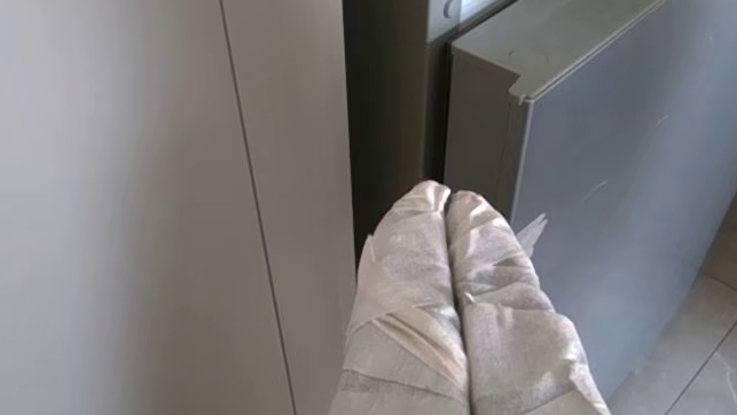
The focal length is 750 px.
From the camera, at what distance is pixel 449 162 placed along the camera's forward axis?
17.24 inches

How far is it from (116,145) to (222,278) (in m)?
0.116

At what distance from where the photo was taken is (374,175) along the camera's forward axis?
478mm

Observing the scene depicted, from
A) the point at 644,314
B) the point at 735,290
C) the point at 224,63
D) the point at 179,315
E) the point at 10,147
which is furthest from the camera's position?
the point at 735,290

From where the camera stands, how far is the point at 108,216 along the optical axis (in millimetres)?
315

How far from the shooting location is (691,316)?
127.0 cm

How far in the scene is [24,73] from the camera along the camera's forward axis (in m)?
0.256

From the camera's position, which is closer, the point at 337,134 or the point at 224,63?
the point at 224,63

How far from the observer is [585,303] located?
65.5 cm

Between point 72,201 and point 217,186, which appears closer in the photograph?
point 72,201

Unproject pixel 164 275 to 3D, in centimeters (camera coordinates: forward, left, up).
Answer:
(35.9, 9.7, -3.3)

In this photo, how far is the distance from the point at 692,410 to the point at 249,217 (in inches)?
39.14

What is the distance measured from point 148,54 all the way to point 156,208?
0.241 feet

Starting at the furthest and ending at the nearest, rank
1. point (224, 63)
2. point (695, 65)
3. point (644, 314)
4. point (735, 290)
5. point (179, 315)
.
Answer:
1. point (735, 290)
2. point (644, 314)
3. point (695, 65)
4. point (179, 315)
5. point (224, 63)

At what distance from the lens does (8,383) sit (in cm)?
31.7

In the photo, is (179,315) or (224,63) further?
(179,315)

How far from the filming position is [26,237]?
11.40 inches

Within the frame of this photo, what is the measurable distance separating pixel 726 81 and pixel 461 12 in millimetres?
351

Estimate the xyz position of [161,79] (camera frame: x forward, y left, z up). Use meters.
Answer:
(0.300, 0.081, 0.050)

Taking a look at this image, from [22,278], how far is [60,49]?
0.094 metres

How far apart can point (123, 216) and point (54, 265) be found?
0.034m

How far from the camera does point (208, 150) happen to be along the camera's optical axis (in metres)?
0.340

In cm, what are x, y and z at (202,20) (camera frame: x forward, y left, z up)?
(30.0, 6.5, 7.3)
